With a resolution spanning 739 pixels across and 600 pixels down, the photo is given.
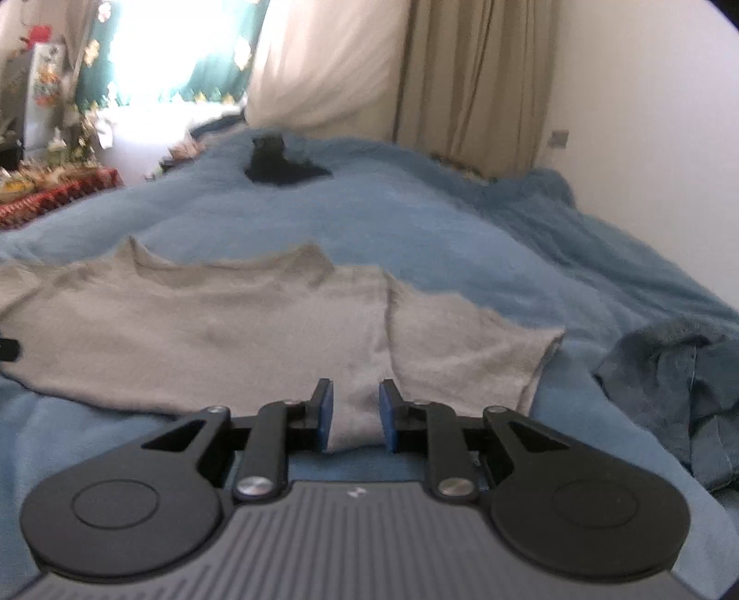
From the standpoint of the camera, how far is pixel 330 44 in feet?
5.45

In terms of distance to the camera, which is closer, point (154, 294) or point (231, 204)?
point (154, 294)

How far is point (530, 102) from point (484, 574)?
2334 millimetres

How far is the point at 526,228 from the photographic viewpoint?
1179mm

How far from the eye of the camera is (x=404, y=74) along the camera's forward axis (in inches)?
65.35

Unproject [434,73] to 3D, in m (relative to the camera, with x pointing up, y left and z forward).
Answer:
(1.352, -0.436, 1.649)

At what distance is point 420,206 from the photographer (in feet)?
2.25

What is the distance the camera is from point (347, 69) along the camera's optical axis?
5.629 ft

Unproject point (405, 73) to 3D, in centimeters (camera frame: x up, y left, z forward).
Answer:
(133.9, -26.6, 165.5)

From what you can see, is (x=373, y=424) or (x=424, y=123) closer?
(x=373, y=424)

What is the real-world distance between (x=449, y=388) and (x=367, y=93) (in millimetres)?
2032

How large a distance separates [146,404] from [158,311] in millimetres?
151

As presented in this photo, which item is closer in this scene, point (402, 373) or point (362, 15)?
point (402, 373)

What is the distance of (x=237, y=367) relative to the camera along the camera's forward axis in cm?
24.2

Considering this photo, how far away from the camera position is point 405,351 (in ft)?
0.86

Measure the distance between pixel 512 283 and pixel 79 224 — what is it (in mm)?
732

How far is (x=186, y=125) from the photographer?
1.99 metres

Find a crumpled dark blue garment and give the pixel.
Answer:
(684,393)
